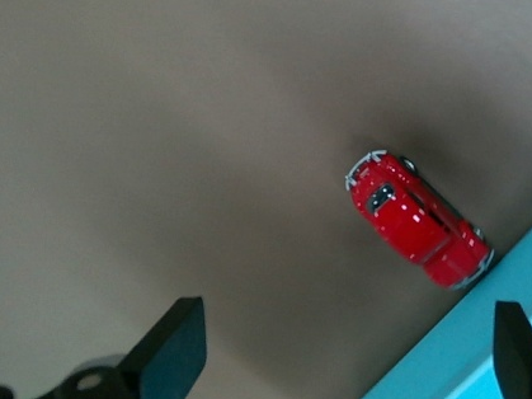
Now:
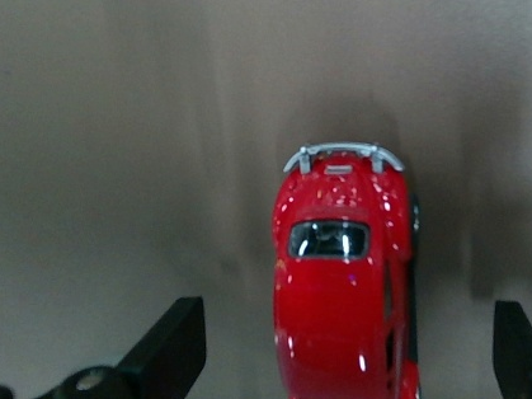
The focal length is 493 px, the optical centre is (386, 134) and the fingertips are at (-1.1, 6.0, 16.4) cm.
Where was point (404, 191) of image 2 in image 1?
[394, 158]
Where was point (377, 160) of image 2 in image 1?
[375, 157]
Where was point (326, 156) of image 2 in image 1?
[357, 172]
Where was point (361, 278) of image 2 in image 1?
[402, 202]
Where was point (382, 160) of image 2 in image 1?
[377, 155]
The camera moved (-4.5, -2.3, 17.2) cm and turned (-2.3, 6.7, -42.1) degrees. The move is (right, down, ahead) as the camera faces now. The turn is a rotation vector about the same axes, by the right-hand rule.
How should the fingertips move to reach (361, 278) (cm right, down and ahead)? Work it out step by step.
In image 1: (402, 202)
Lens distortion: small
Without the rotation = (402, 202) rotated by (2.3, -6.7, 42.1) degrees = (306, 157)
Parallax in y = 157 − 278 = -121 px
Pixels from centre = 157 − 134 = 23 px
Depth = (focal length × move down − pixels from centre × move ahead) ÷ parallax = (493 × (-2.3) − 23 × 17.2) ÷ (-121) = (-1133.9 − 395.6) ÷ (-121) = -1529.5 ÷ (-121) = 12.6 cm
Right of the camera = (x − centre x) × depth ÷ focal length = (361 − 386) × 12.6 ÷ 493 = -0.6 cm
Down from the camera = (y − centre y) × depth ÷ focal length = (278 − 134) × 12.6 ÷ 493 = 3.7 cm
From the fingertips = (right, down, depth) − fingertips = (-0.6, 3.7, 12.6) − (-1.1, 6.0, 16.4) = (0.5, -2.3, -3.8) cm
Between the fingers? no
